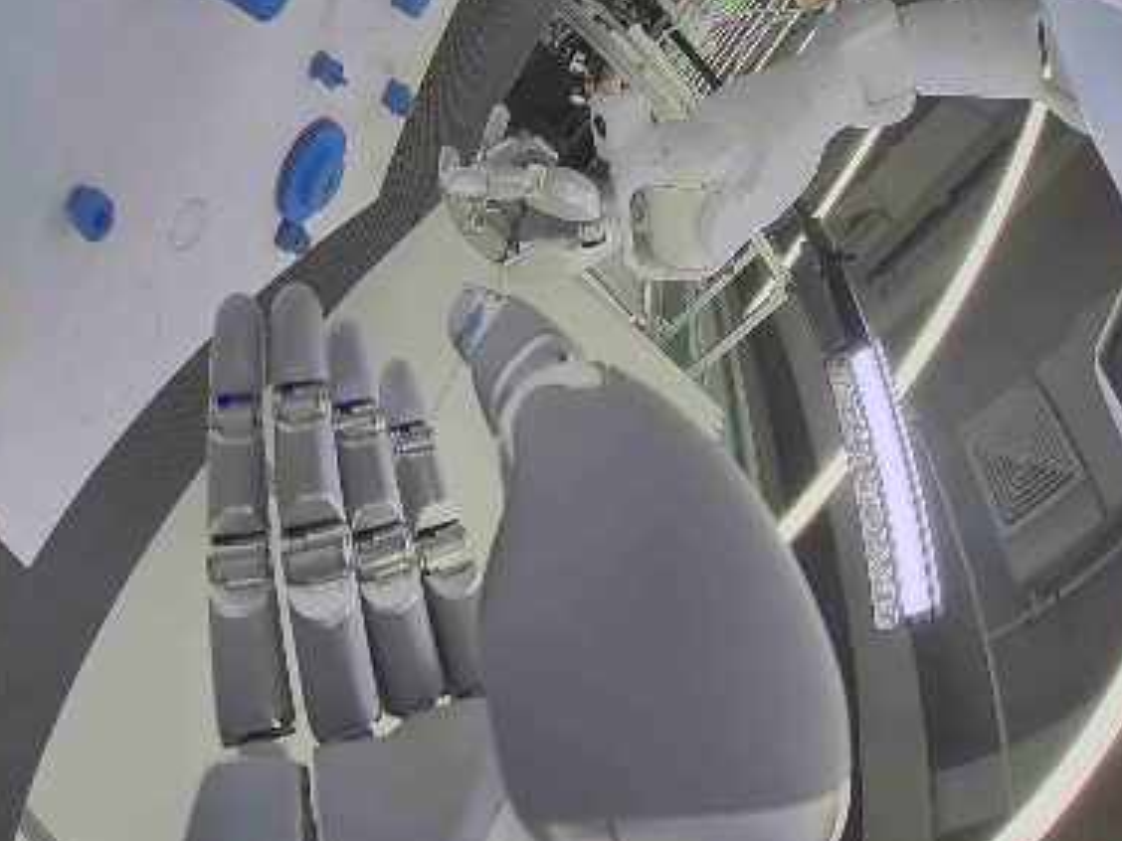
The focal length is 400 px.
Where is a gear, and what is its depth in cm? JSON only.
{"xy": [314, 162], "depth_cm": 21.6}
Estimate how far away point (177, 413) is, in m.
0.236
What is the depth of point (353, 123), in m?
0.254
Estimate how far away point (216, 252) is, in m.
0.188
